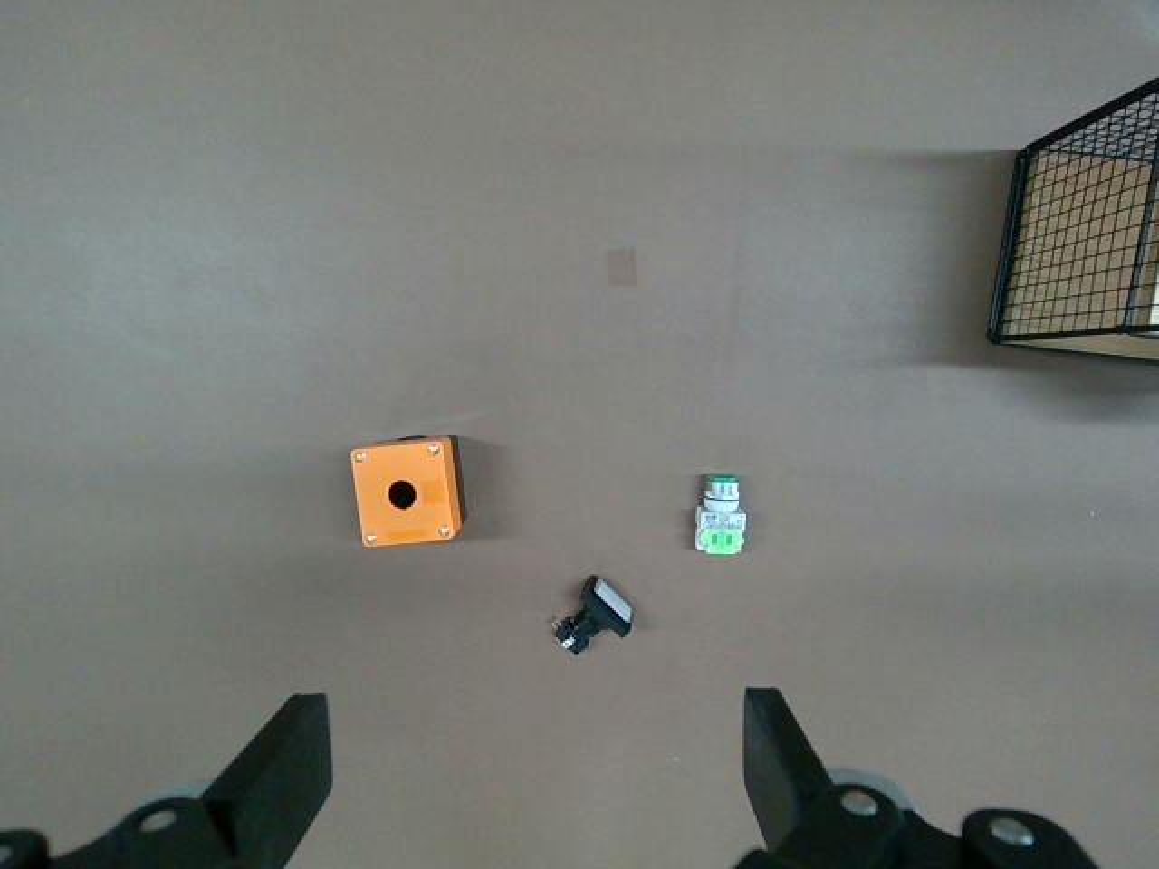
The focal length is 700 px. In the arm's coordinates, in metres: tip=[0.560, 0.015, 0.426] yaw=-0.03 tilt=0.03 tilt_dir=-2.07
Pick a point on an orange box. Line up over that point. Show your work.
Orange box: at (408, 480)
Spot straight below the gripper: (581, 455)
Offset right in the picture: about -0.131 m
Offset up in the picture: about -0.010 m
Picture right, in the arm's axes = (cos(yaw), sin(yaw)) = (cos(-0.03), sin(-0.03)) = (1.000, -0.030)
Picture up, in the arm's axes = (-sin(yaw), cos(yaw)) = (0.030, 1.000)
Move = offset right * picture right + offset up * picture up = -0.131 * (1.000, -0.030) + (-0.010) * (0.030, 1.000) = (-0.131, -0.006) m
Target = tip + move = (0.560, 0.015) + (-0.131, -0.006) = (0.429, 0.009) m
Distance to move = sqrt((-0.131)^2 + (-0.006)^2) = 0.131 m
Lined up already (within 0.02 m)? 0.131 >= 0.02, so no
